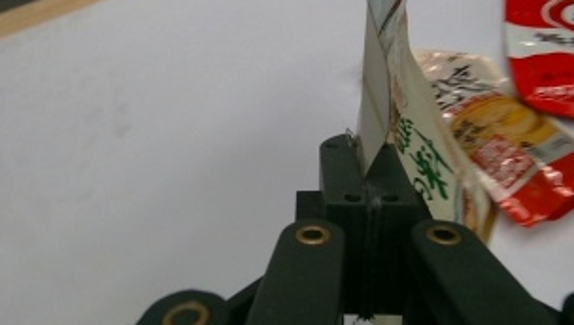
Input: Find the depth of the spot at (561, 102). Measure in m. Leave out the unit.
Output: 0.264
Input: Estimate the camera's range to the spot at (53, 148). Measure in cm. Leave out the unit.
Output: 29.3
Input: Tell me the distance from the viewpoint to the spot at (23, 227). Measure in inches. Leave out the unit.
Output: 10.0
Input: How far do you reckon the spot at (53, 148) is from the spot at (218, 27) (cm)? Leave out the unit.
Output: 16.9
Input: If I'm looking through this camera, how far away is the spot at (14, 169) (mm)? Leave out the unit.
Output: 283
